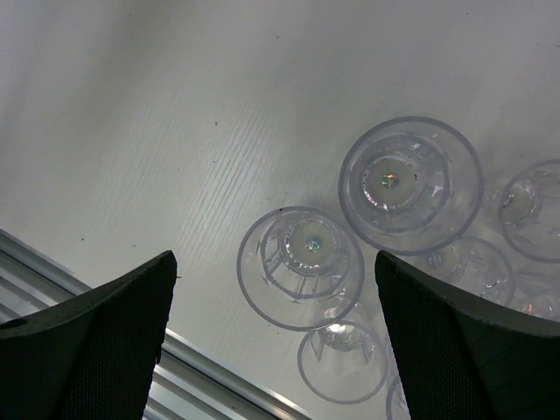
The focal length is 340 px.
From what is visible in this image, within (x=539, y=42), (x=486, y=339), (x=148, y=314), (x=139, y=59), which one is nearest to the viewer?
(x=486, y=339)

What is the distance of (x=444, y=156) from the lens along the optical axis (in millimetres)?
277

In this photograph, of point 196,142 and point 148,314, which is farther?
point 196,142

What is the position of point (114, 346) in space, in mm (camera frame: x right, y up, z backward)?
(-45, -37, -92)

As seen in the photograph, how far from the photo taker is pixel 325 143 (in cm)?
29.4

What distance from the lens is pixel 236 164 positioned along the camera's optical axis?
31.2 cm

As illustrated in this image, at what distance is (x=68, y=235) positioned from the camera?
0.355m

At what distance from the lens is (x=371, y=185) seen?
0.291 m

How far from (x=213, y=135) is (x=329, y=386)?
0.257 m

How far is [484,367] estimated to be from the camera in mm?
70

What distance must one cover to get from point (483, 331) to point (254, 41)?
29.1 cm

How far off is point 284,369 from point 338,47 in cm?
29.4

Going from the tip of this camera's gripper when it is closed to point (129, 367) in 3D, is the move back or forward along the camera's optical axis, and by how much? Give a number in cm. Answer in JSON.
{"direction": "back", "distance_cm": 4.8}

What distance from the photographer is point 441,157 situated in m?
0.277

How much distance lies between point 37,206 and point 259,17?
0.295 m

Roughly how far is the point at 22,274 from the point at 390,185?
39.6 cm

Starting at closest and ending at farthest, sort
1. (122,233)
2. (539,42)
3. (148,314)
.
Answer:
(148,314) < (539,42) < (122,233)

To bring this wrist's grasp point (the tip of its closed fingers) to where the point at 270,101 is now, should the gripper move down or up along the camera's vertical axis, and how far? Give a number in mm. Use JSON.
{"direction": "up", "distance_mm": 117}

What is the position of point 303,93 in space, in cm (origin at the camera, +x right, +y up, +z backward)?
(2.1, 10.1, -29.3)

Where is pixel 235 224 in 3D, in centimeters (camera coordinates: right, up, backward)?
(-4.0, -1.2, -31.8)

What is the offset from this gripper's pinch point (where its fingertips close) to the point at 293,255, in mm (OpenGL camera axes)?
(16, -20, -162)

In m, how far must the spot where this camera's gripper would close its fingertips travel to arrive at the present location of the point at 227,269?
0.185

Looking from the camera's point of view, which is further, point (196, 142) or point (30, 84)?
point (30, 84)

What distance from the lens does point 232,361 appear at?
1.102 feet

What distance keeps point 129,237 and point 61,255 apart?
0.278 ft

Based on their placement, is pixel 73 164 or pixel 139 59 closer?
pixel 139 59

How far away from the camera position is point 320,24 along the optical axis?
0.932 feet
